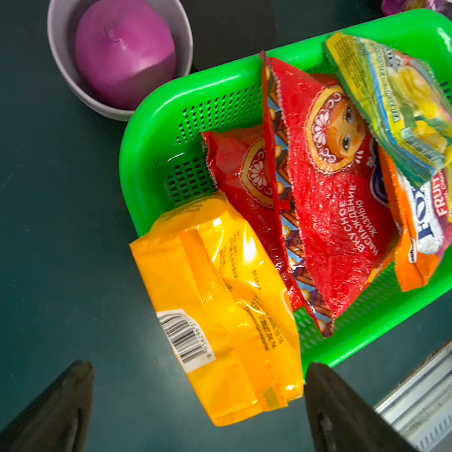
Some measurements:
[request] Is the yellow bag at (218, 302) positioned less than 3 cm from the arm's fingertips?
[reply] no
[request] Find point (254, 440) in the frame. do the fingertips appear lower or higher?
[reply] higher
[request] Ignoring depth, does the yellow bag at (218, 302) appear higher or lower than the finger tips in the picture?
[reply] higher
